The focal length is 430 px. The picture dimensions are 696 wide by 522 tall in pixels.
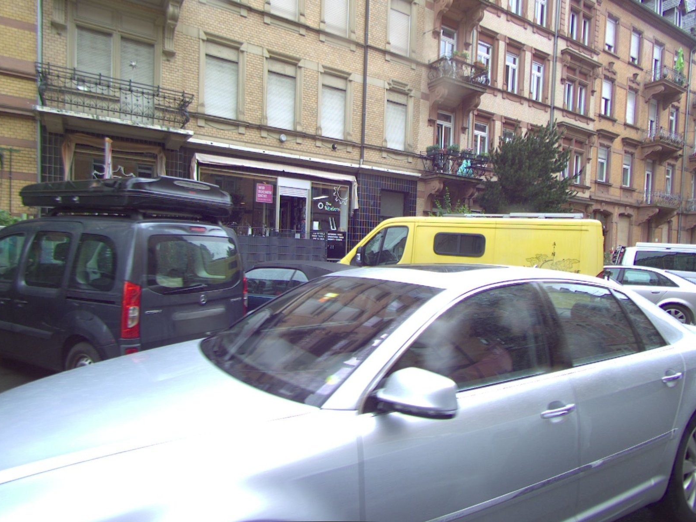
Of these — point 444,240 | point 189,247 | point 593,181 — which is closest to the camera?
point 189,247

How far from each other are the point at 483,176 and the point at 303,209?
7.58 m

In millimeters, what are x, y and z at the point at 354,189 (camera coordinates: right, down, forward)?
(247, -2639, 16383)

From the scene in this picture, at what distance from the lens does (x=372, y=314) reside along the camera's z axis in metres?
3.38

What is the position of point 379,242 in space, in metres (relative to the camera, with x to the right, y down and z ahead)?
(0.55, -0.31, 7.74)

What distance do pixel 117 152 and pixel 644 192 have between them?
31.1 metres

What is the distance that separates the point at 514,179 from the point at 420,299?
15.6m

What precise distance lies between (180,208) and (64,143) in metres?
9.33

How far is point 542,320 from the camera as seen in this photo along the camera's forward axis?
83.4 inches

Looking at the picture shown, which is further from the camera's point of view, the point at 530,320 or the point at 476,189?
the point at 476,189

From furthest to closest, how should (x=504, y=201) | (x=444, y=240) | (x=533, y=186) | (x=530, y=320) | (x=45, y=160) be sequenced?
(x=504, y=201)
(x=533, y=186)
(x=45, y=160)
(x=444, y=240)
(x=530, y=320)

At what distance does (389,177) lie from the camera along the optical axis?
17.3 meters

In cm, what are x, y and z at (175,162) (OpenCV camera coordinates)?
(-524, -286, 1275)

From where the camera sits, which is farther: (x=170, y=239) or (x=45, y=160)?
(x=45, y=160)

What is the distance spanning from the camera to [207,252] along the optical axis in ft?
14.9

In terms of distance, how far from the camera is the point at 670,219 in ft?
101

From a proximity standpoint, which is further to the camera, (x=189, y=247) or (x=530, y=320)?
(x=189, y=247)

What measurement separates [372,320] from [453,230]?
4123 mm

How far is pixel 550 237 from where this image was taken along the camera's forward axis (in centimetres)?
654

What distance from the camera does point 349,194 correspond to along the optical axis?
1633 cm

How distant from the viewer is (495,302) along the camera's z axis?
6.94 feet

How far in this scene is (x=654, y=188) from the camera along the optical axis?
96.5ft

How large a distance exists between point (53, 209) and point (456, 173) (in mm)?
15882
